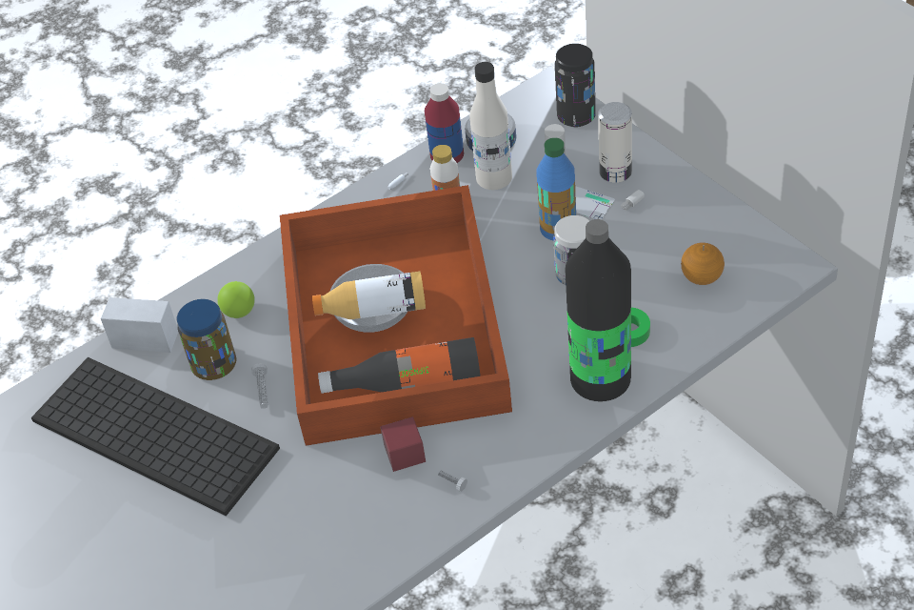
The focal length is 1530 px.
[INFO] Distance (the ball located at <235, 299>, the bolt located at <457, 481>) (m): 0.5
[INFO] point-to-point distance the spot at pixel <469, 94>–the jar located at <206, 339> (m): 1.8
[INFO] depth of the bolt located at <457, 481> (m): 2.1
